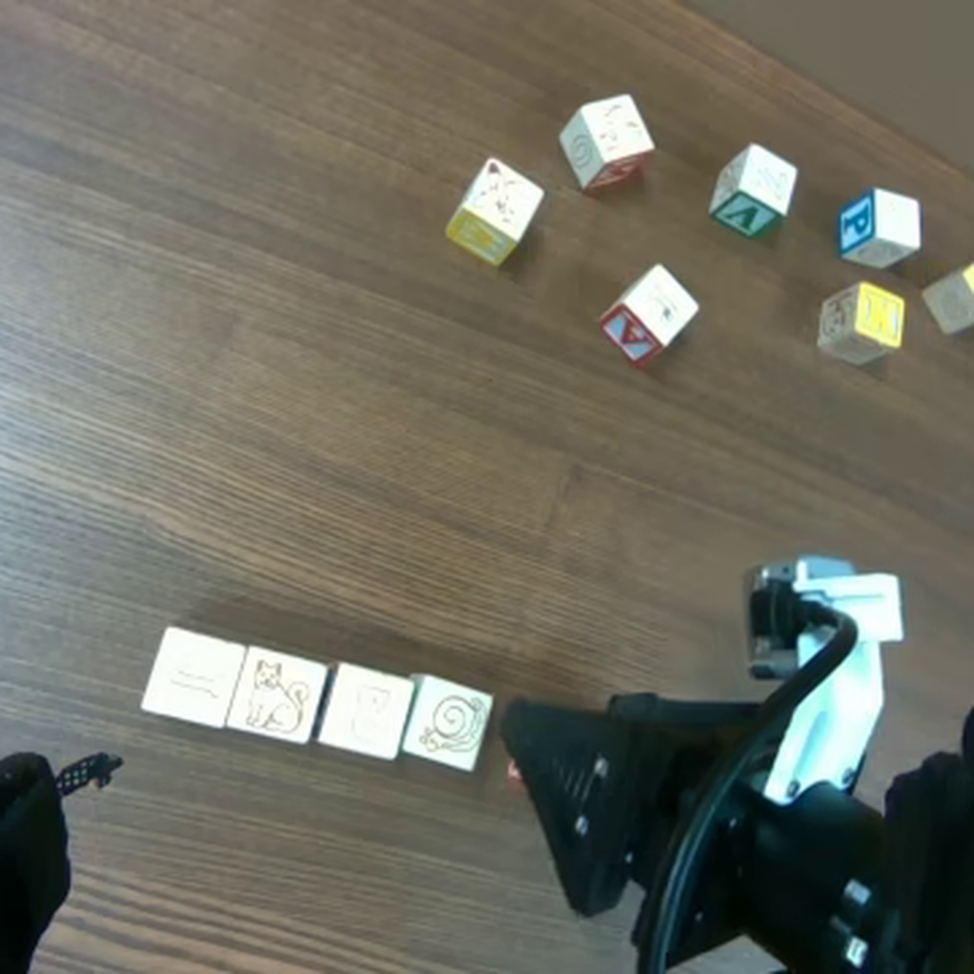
true width of the yellow cube located at <861, 312>: 41 millimetres
measured depth of the yellow cube located at <861, 312>: 452 millimetres
the white cube located at <453, 707> grasp width: 29 millimetres
the white cube located at <453, 707> depth (from camera): 341 millimetres
